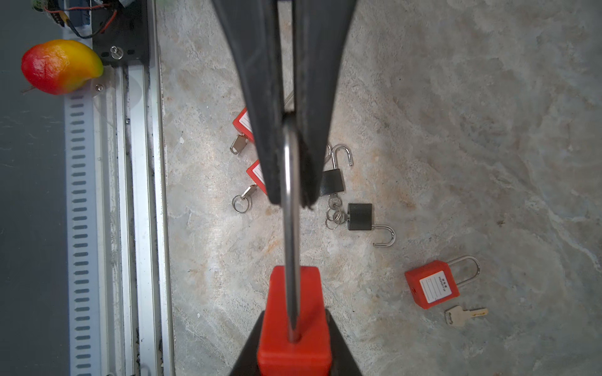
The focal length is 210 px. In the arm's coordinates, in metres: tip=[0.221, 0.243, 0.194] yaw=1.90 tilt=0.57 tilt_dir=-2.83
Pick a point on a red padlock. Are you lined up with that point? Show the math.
Red padlock: pixel (277, 309)
Where the gripper would land: (287, 323)
Error right in the picture ≈ -0.004 m
Error up in the picture ≈ 0.013 m
Picture right, in the arm's axes = (cos(yaw), sin(yaw)) = (cos(1.90), sin(1.90)) = (-0.323, 0.946)
Picture up, in the arm's axes = (-sin(yaw), cos(yaw)) = (-0.946, -0.323)
Move = error right * picture right + error up * picture up = -0.004 * (-0.323, 0.946) + 0.013 * (-0.946, -0.323) = (-0.011, -0.008) m
Target = tip + move = (0.221, 0.243) + (-0.011, -0.008) = (0.210, 0.235) m
Length of the move = sqrt((-0.011)^2 + (-0.008)^2) = 0.014 m
Lined up (within 0.02 m)? 0.014 < 0.02, so yes
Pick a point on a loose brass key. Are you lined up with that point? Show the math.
Loose brass key: pixel (465, 315)
Where the gripper would land: (287, 323)
Error right in the picture ≈ 0.224 m
Error up in the picture ≈ -0.066 m, ignoring height (the point only appears above the landing spot because of the viewpoint)
Picture right, in the arm's axes = (cos(yaw), sin(yaw)) = (cos(1.90), sin(1.90)) = (-0.323, 0.946)
Picture up, in the arm's axes = (-sin(yaw), cos(yaw)) = (-0.946, -0.323)
Move = error right * picture right + error up * picture up = 0.224 * (-0.323, 0.946) + (-0.066) * (-0.946, -0.323) = (-0.010, 0.233) m
Target = tip + move = (0.221, 0.243) + (-0.010, 0.233) = (0.211, 0.476) m
Length of the move = sqrt((-0.010)^2 + 0.233^2) = 0.233 m
Lined up (within 0.02 m)? 0.233 >= 0.02, so no
